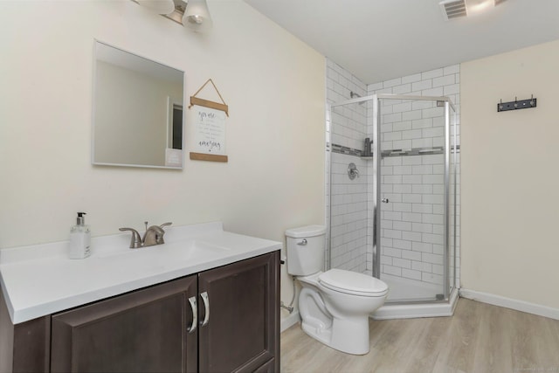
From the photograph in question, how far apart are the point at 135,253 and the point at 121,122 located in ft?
2.05

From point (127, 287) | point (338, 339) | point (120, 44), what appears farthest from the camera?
point (338, 339)

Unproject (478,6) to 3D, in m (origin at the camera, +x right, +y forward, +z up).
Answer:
(1.37, 1.89, 1.24)

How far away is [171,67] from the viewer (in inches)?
58.5

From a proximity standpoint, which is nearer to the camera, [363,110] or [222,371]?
[222,371]

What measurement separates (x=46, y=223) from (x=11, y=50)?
67cm

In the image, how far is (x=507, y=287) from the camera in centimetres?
259

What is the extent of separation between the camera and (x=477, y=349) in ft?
6.21

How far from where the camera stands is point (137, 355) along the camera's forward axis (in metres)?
0.84

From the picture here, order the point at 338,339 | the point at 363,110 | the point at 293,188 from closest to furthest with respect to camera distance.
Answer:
the point at 338,339
the point at 293,188
the point at 363,110

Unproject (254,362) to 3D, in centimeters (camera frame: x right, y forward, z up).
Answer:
(-11, 123, -79)

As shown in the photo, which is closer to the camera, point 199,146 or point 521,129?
point 199,146

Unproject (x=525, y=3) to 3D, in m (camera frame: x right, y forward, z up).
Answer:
(1.71, 1.90, 1.27)

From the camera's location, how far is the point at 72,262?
3.46ft

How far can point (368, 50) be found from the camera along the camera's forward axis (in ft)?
8.45

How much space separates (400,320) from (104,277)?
231cm

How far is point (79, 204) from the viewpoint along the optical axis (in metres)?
1.19

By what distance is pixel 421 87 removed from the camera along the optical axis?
3.07 metres

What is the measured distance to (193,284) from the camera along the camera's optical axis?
3.26ft

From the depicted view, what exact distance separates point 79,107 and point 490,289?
11.7 feet

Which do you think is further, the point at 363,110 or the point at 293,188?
the point at 363,110

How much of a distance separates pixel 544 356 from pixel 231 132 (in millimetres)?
2560

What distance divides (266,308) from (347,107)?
2.19 meters
